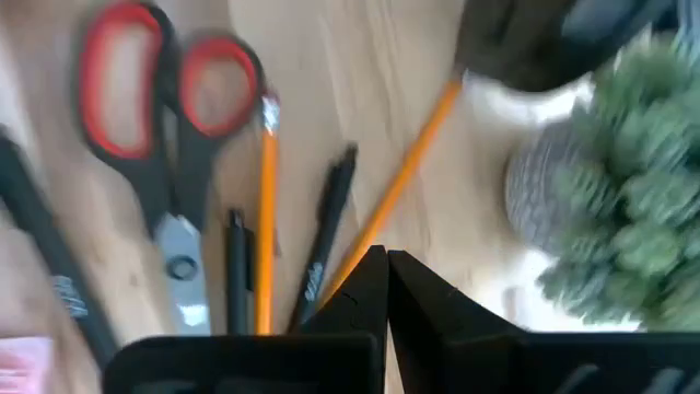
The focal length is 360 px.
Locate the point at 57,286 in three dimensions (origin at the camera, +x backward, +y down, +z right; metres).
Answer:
(-0.140, 0.035, -0.120)

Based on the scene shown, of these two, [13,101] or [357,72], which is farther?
[357,72]

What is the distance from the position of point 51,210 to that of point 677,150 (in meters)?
0.238

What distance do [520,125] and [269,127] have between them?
164 mm

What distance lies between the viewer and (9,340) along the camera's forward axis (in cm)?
13.9

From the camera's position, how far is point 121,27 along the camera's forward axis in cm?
14.6

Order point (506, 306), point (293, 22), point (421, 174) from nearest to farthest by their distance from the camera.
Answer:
point (293, 22), point (421, 174), point (506, 306)

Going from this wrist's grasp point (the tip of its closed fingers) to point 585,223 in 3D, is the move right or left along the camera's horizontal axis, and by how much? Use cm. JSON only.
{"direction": "right", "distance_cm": 8.8}

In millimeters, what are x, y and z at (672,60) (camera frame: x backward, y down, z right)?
(-146, -57, 131)

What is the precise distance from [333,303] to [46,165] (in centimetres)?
14.3

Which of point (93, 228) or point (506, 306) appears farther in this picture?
point (506, 306)

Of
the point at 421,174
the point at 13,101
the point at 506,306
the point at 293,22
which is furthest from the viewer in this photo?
the point at 506,306

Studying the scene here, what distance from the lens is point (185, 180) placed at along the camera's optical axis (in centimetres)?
15.2

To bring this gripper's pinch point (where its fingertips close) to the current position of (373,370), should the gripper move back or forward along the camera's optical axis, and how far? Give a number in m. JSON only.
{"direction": "back", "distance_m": 0.073}

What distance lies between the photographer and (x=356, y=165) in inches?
7.45

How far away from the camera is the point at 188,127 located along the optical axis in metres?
0.151

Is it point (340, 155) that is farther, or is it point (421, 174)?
point (421, 174)

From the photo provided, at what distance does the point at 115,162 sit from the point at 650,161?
20.6 cm

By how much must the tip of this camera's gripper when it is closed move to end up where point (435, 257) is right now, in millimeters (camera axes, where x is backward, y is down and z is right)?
(-105, 18, 37)

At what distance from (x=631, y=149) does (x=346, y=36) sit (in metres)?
0.138

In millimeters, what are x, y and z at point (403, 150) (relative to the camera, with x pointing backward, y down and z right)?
(-201, -27, 26)

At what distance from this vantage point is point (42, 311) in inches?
5.62

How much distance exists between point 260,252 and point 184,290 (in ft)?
0.121

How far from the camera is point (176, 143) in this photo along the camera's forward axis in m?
0.151

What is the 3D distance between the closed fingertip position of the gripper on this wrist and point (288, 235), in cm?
8.3

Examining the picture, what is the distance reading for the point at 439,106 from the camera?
8.22 inches

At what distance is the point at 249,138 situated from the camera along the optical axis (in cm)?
16.9
